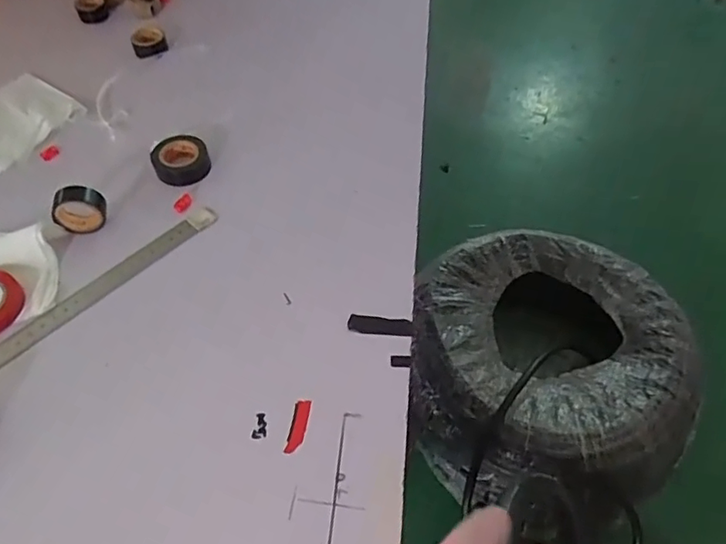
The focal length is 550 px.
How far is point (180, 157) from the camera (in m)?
0.519
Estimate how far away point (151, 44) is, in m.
0.630
